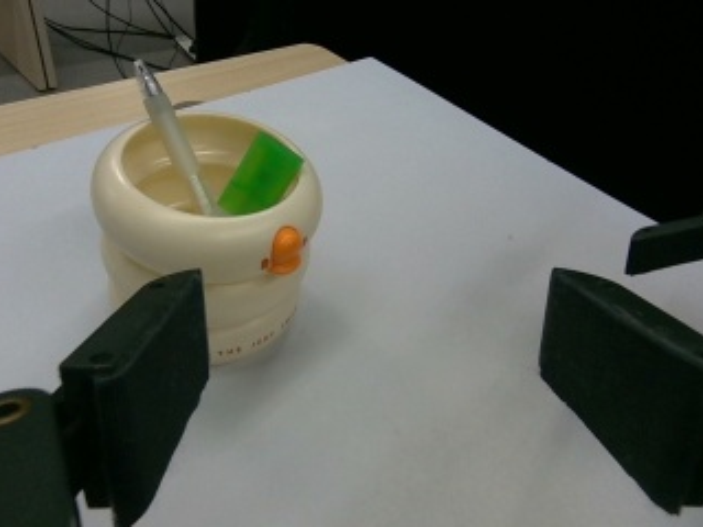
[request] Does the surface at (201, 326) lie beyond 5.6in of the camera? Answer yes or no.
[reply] no
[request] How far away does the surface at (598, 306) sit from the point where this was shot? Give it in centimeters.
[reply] 8.2cm
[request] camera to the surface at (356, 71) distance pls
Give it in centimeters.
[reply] 55.2cm
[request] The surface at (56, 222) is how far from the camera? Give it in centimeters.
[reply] 29.2cm
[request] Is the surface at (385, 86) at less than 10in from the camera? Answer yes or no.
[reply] no
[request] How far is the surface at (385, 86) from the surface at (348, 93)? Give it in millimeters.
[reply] 57mm
